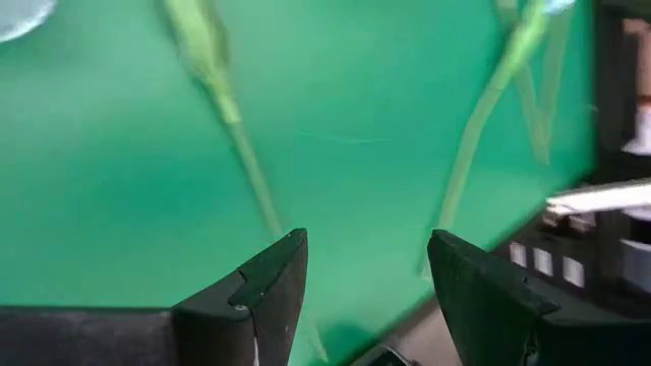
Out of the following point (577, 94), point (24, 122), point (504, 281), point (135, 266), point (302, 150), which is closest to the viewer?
point (504, 281)

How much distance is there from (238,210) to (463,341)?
15.4 centimetres

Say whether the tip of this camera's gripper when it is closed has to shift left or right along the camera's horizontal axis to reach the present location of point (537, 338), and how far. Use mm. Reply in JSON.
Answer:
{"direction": "right", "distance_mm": 25}

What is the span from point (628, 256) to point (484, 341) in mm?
633

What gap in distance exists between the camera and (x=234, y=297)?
0.061 metres

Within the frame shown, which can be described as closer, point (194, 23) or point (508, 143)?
point (194, 23)

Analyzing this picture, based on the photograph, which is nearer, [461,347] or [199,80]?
[461,347]

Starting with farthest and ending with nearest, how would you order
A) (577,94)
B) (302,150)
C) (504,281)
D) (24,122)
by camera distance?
(577,94) → (302,150) → (24,122) → (504,281)

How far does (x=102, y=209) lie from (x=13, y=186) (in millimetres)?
36

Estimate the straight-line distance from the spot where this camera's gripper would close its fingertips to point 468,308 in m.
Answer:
0.041

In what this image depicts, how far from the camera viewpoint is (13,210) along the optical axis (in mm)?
153

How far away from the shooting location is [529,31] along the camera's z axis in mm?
325

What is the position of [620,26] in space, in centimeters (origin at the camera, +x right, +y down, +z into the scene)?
(36.6, -19.9, 40.9)

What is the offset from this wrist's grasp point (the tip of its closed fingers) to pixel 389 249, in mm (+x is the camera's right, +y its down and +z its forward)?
(40, 34, 164)

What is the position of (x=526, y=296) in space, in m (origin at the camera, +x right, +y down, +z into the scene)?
(0.038, 0.021, 0.062)

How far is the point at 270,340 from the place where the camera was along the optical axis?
0.227ft

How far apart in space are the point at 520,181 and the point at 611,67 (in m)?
0.215

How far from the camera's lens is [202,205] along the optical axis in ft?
0.633

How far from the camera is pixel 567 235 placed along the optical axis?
51.9 cm

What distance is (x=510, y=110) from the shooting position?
33.9 centimetres

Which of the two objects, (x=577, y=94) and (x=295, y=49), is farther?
(x=577, y=94)

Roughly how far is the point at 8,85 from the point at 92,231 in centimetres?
7.5

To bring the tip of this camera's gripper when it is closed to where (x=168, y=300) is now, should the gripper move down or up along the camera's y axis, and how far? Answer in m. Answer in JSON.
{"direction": "down", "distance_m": 0.047}

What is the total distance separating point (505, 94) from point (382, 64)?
0.161 metres

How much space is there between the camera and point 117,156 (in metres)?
0.170

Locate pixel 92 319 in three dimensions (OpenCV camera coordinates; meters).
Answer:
(-0.025, 0.014, 0.034)

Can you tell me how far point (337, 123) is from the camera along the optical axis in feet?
0.762
